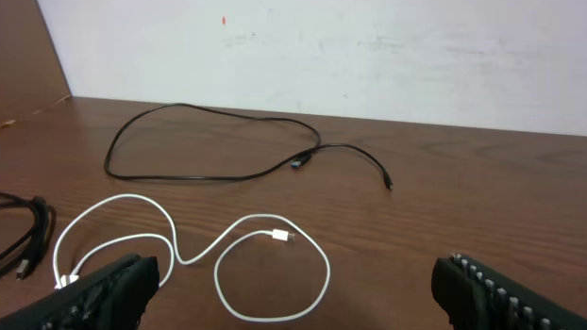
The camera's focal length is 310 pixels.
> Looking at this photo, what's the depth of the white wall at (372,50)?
~21.3 in
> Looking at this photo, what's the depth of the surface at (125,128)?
~21.3 in
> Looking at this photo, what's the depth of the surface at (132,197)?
~15.0 in
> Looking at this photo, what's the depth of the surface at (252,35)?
~21.7 in
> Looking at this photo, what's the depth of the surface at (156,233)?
~13.0 in
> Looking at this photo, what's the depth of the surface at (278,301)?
~10.5 in
